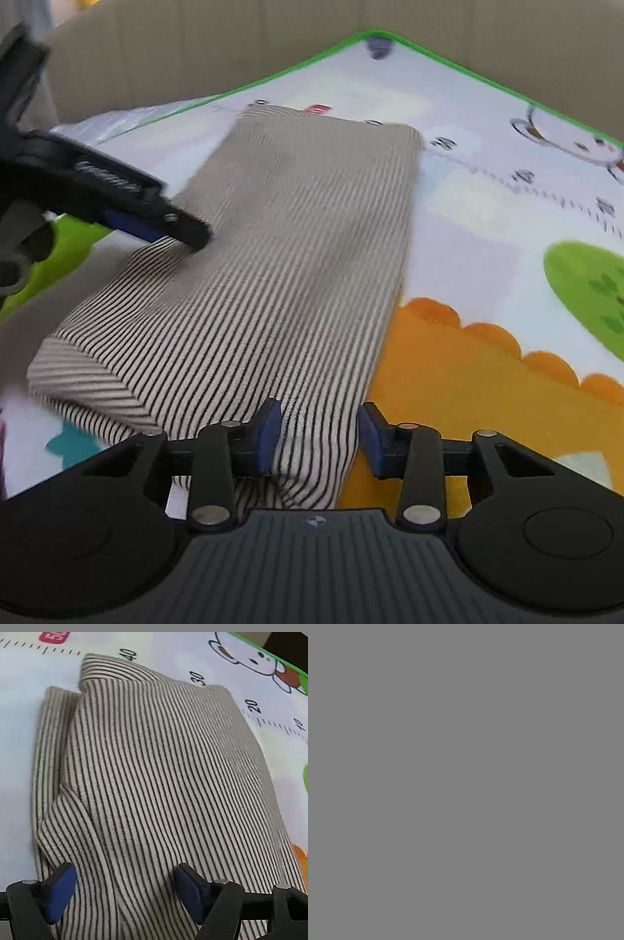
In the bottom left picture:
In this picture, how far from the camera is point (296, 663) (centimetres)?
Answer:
80.7 cm.
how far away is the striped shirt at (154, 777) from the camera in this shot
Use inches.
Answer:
6.7 in.
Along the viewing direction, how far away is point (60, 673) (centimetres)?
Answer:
27.2 cm.
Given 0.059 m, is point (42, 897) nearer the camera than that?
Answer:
No.
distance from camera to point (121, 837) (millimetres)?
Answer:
143 mm.
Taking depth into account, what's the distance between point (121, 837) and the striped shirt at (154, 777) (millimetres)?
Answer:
44 mm.
